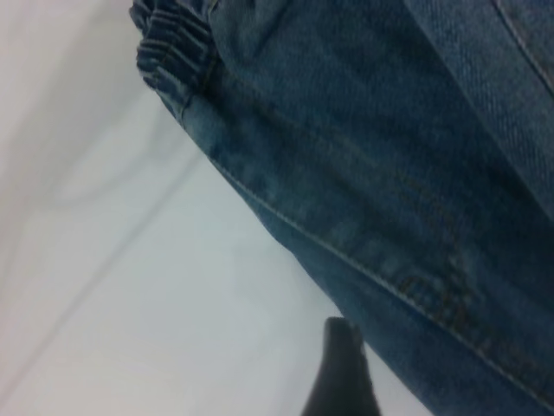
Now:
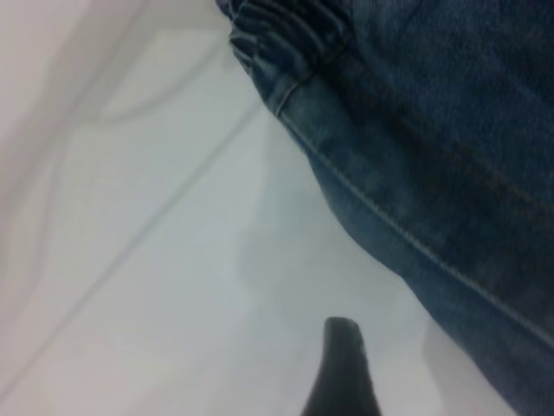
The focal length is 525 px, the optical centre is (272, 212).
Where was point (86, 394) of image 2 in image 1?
out of view
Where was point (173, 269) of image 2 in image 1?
[169, 298]
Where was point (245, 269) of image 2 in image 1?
[240, 296]
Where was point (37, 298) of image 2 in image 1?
[34, 328]
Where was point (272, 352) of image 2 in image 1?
[268, 380]
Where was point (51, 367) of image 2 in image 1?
[48, 397]
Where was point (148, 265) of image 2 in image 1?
[144, 293]
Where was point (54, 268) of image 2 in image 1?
[51, 297]
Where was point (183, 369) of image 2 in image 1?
[180, 398]
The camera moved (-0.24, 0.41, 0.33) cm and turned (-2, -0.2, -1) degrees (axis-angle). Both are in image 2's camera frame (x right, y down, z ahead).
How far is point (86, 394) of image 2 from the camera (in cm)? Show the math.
Match in image 1: out of view, so can't triangulate
Depth by eye ≈ 28.5 cm
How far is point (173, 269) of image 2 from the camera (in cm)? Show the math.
Match in image 1: (169, 298)
Lens distortion: small
Without the rotation = (169, 298) rotated by (2, 0.2, 1) degrees = (170, 277)
Parallax in y = 277 - 269 = 8 px, too small to triangulate
Depth by eye ≈ 27.0 cm
